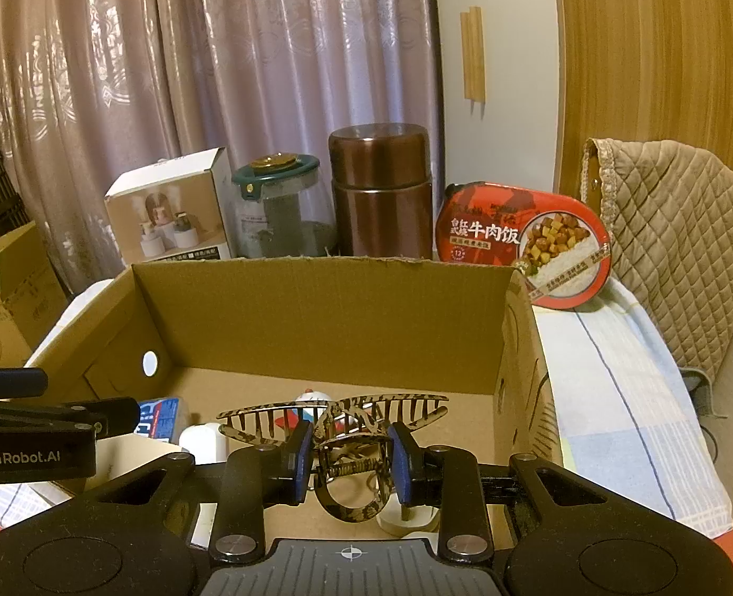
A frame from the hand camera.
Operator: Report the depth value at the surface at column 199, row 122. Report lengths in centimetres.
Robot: 112.3 cm
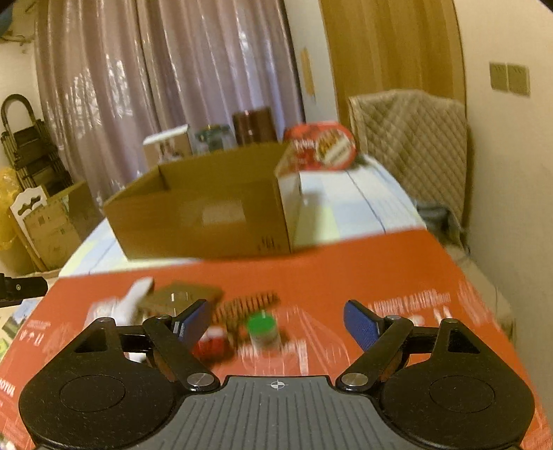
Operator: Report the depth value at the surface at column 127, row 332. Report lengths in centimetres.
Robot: 7.7 cm
